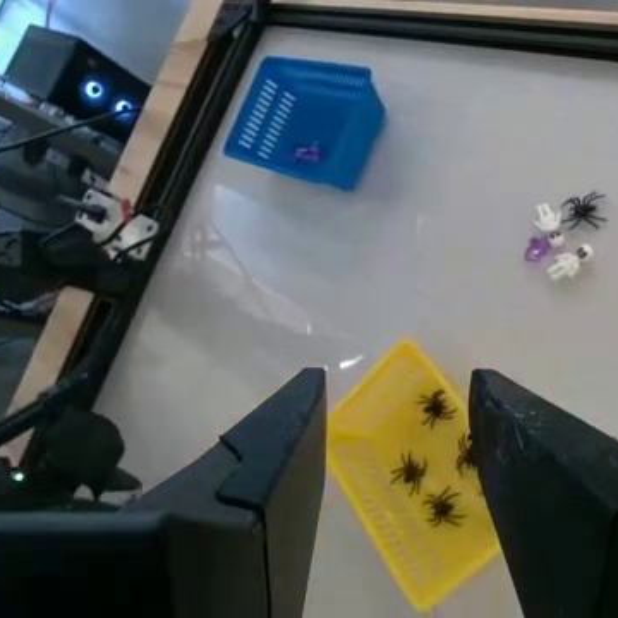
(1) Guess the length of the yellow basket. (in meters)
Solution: 0.151 meters
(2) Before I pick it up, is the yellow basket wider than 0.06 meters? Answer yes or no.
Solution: yes
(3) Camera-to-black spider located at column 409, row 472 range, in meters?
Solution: 0.443 meters
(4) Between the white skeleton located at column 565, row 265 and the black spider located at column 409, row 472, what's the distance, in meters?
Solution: 0.199 meters
